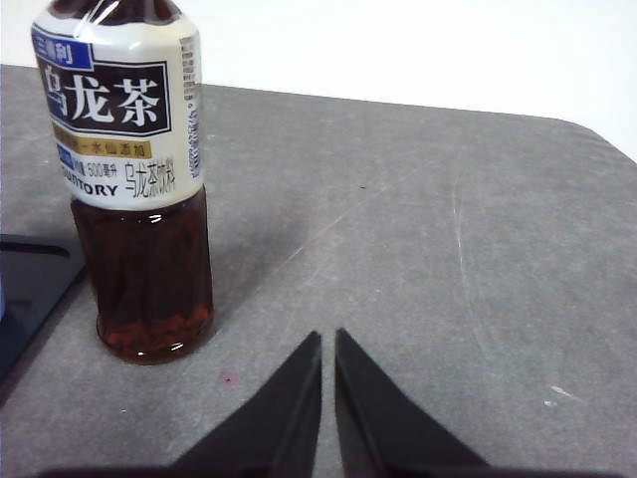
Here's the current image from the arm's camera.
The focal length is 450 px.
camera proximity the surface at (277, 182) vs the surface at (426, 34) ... surface at (277, 182)
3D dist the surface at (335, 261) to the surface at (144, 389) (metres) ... 0.162
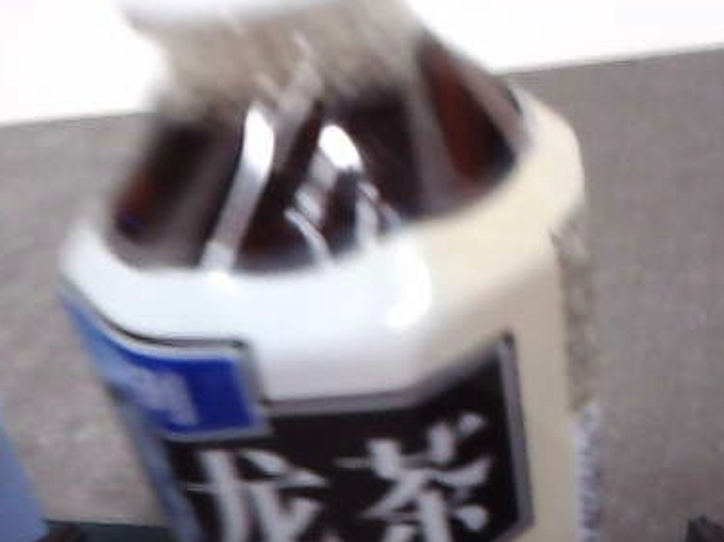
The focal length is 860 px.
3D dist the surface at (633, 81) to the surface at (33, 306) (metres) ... 0.375
